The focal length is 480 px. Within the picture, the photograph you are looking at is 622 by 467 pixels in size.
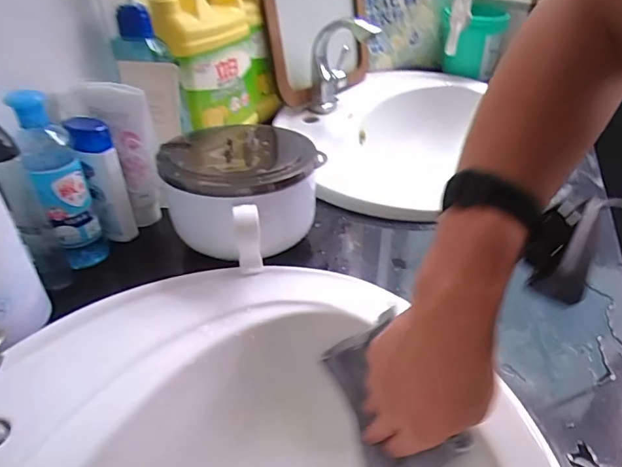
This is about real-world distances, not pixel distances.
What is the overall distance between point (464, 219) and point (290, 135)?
0.936ft

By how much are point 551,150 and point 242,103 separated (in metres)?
0.490

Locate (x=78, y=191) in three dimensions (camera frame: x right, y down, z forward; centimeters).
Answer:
(-21.3, -3.7, 47.2)

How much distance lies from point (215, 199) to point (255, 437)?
0.214 meters

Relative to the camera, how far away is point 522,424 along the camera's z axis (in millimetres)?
326

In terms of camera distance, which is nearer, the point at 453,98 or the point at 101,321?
the point at 101,321

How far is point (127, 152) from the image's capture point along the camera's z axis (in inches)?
20.65

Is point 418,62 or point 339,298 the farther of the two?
point 418,62

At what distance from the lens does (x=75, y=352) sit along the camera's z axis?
39.2 cm

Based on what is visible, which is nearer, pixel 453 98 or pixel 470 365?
pixel 470 365

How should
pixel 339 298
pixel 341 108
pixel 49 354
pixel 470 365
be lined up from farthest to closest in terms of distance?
pixel 341 108, pixel 339 298, pixel 49 354, pixel 470 365

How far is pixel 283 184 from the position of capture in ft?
1.495

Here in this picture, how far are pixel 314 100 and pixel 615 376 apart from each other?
1.988 ft

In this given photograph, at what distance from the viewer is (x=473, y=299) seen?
283 mm

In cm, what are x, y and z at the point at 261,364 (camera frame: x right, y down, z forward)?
(-4.3, 11.8, 43.2)

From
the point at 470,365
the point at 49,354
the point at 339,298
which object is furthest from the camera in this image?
the point at 339,298

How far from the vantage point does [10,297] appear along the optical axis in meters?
0.395

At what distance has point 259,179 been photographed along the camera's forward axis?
0.448 m

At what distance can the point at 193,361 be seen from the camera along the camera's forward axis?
39.8 centimetres

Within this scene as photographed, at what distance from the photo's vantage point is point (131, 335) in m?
0.411

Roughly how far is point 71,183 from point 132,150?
0.256 feet

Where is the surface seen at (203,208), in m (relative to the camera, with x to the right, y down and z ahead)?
(-0.097, -0.022, 0.458)

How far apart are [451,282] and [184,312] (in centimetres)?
24.9
